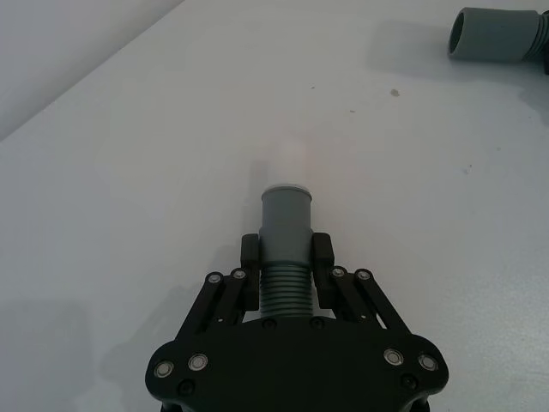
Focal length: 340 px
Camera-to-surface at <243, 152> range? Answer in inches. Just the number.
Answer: 7.2
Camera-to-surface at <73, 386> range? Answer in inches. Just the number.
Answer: 5.4
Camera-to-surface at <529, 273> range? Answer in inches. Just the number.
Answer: 6.3
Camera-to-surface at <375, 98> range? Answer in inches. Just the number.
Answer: 7.8
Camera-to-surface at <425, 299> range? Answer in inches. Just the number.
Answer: 5.9
